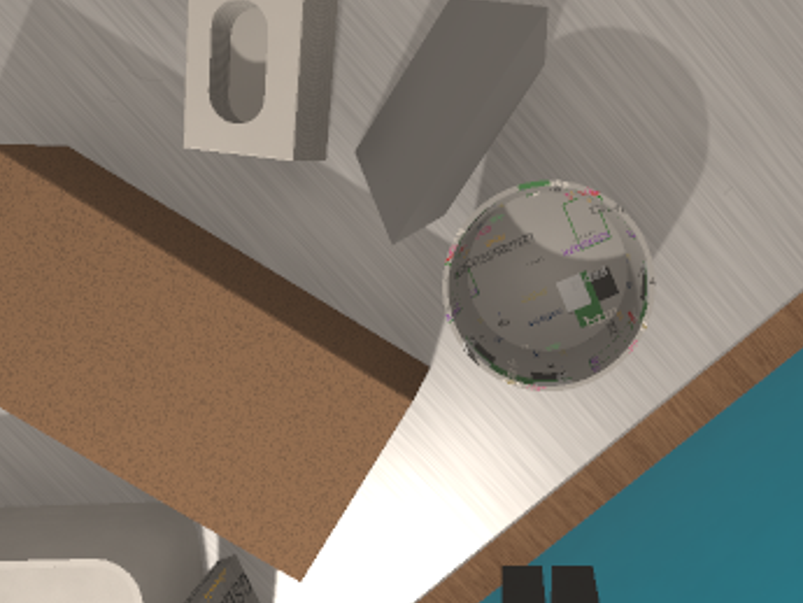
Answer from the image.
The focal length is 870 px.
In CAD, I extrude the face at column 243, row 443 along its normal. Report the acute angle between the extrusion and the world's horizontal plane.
90 degrees
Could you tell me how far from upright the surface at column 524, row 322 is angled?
90 degrees
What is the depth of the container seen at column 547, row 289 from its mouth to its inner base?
4.9 cm
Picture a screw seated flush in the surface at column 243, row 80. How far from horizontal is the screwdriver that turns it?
90 degrees
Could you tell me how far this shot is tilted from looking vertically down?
13 degrees
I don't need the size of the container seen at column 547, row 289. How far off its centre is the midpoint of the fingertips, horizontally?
0.3 cm
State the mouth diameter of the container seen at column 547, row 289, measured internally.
7.8 cm
